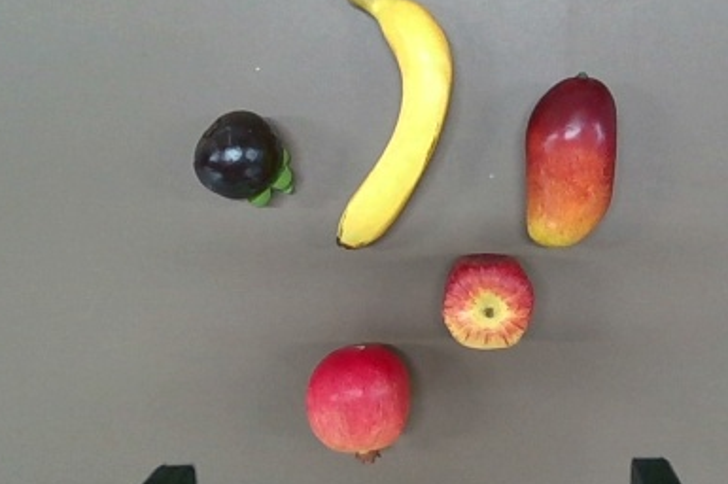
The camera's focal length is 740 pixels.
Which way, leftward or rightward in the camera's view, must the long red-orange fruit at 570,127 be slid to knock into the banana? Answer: leftward
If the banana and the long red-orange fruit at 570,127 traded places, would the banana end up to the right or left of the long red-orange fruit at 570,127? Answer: right
